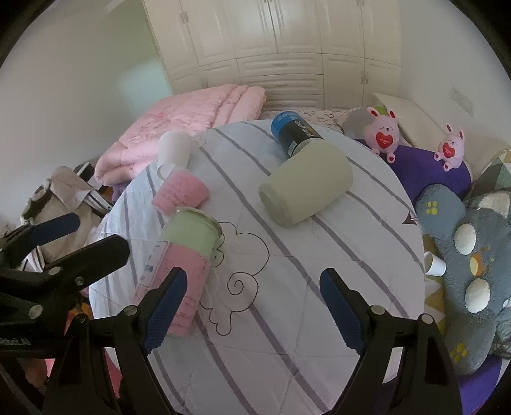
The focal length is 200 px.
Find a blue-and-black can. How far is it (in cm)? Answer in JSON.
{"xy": [293, 133], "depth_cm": 27.1}
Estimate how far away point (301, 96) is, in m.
1.583
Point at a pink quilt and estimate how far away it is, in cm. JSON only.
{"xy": [195, 111], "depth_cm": 99.8}
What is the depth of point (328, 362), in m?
0.138
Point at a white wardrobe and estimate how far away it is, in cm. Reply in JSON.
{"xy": [309, 65], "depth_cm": 130.6}
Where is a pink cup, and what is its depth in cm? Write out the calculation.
Position in the image: (181, 189)
Edge pixels: (164, 213), (195, 176)
Apparent size = √((195 − 164)² + (213 − 176)²) = 48 px
Real size ≈ 6.5 cm
Distance from the camera = focal length × real size ÷ apparent size = 200 × 6.5 ÷ 48 = 27.1 cm
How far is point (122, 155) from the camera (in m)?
0.878
